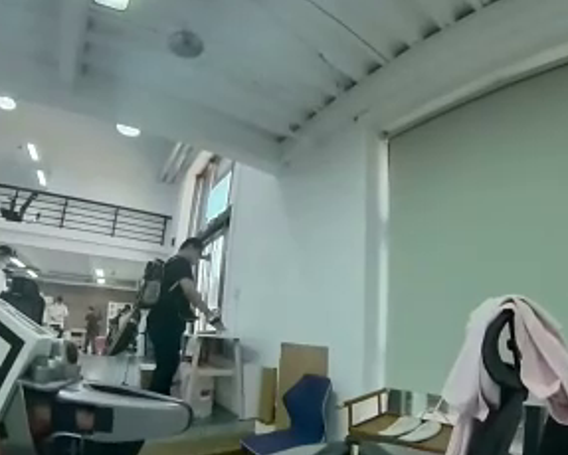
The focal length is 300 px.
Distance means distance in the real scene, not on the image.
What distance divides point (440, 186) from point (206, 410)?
268.8cm

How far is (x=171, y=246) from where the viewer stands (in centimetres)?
772.0

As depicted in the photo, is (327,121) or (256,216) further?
(256,216)

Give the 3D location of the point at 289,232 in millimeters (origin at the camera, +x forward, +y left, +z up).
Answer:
(2767, -51, -43)

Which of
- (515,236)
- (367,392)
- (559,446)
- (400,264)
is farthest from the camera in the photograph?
(400,264)

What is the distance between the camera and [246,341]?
3070mm

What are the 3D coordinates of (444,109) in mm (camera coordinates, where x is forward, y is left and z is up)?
(1851, -1041, 850)

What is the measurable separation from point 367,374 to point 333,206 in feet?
4.141

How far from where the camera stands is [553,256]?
1.070 m

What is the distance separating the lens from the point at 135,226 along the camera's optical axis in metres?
7.595

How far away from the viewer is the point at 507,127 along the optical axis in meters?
1.444

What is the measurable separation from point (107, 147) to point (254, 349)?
699.4 centimetres

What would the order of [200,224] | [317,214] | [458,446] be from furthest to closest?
1. [200,224]
2. [317,214]
3. [458,446]

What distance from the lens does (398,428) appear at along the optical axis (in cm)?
108.3

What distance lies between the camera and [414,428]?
1.050 meters

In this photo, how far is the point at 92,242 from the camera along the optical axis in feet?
22.941

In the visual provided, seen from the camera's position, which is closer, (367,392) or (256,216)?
(367,392)

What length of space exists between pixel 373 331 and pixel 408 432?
2.483 ft

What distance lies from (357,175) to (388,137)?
0.443 m

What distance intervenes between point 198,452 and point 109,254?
247.62 inches

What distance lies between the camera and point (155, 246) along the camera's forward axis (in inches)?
301.66

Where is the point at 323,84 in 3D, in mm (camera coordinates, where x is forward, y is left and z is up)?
(2367, -278, 1154)

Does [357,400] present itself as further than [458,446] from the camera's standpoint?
Yes
